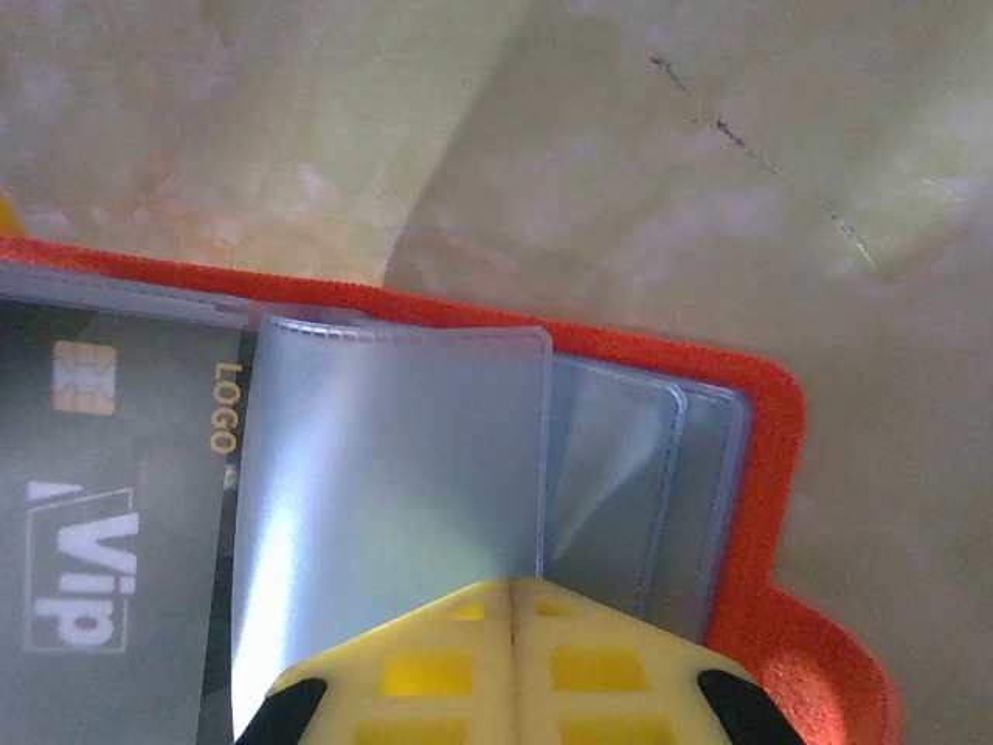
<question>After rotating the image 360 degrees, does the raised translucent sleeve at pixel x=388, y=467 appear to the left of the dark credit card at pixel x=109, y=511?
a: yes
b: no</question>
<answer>b</answer>
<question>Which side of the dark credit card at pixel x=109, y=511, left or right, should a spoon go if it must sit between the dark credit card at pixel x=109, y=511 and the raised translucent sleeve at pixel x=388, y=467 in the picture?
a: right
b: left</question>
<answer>a</answer>
